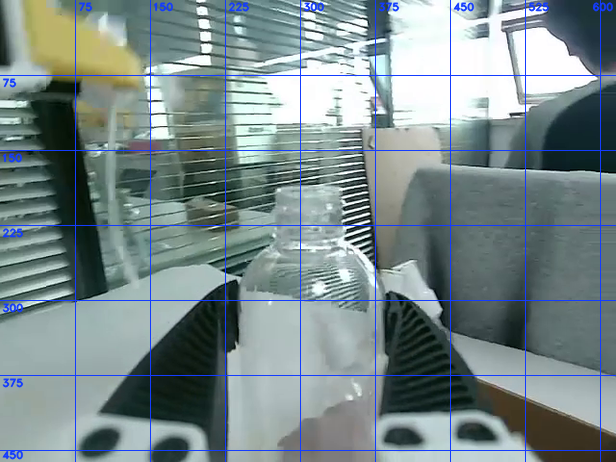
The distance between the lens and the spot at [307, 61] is 1.077m.
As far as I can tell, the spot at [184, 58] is 0.824m from the camera.
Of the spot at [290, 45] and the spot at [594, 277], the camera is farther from the spot at [290, 45].
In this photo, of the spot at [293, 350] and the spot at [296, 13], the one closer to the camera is the spot at [293, 350].
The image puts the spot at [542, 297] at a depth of 0.507m.
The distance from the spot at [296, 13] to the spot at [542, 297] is 0.856m.
